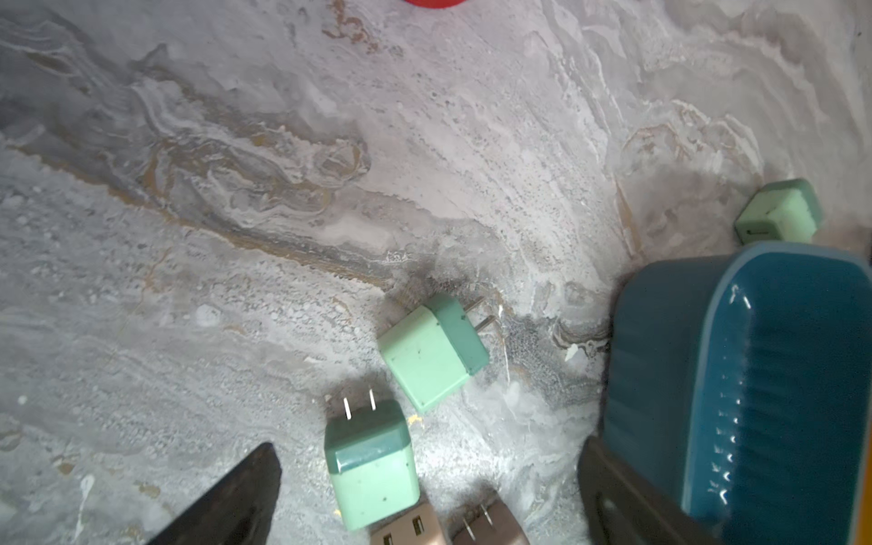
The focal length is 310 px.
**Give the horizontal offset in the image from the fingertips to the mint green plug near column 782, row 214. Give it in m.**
right 0.254

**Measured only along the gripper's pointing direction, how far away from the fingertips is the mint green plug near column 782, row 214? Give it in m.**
0.151

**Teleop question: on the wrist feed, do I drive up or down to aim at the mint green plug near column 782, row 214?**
up

